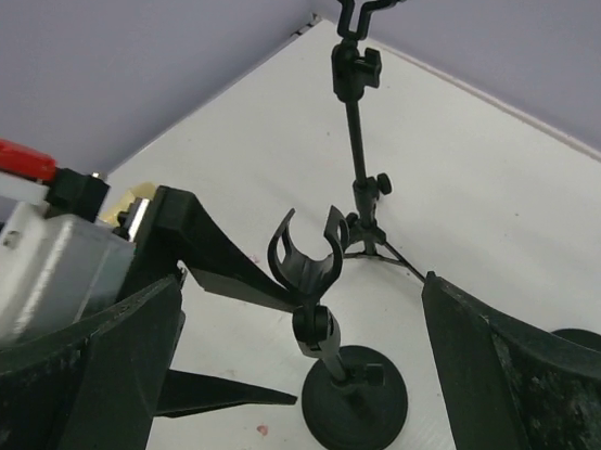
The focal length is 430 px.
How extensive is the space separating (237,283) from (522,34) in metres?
0.533

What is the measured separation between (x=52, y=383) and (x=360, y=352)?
0.437m

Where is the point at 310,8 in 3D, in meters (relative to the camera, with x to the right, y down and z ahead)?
(0.021, -0.437, 0.860)

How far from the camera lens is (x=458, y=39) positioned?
63.2 cm

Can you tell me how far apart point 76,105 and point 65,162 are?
3.88 inches

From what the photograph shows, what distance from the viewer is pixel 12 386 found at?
0.068 meters

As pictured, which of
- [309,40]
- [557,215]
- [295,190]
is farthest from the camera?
[309,40]

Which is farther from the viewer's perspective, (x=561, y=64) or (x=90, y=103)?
(x=90, y=103)

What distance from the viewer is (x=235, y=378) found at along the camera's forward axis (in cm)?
50.1

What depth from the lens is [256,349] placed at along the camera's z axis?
0.515 m

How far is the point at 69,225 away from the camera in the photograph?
132 millimetres

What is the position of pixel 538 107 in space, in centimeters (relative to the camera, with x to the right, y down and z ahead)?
(34.5, -17.0, 60.0)

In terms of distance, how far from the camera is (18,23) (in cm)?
56.7

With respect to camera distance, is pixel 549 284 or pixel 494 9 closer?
pixel 549 284

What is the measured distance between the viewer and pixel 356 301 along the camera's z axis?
521 mm

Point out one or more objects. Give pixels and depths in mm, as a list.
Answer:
- tripod stand (356,131): 342 mm

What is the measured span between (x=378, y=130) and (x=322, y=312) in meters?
0.456

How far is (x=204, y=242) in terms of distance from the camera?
21.1 centimetres
